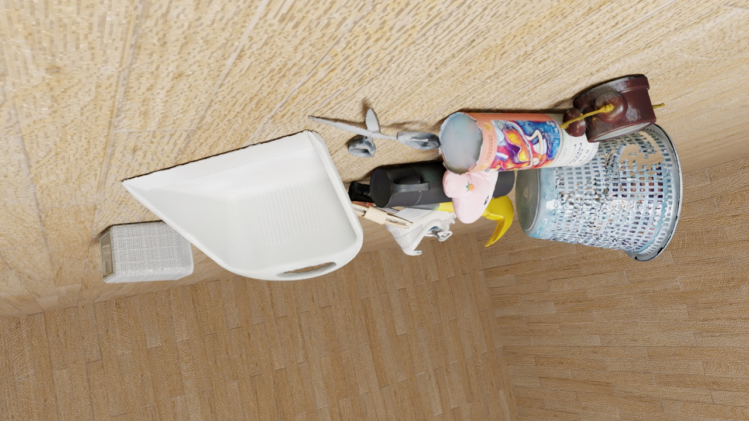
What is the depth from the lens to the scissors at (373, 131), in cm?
55.8
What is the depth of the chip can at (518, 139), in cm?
64.2
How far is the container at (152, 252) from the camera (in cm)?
83.8
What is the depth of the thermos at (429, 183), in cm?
83.2
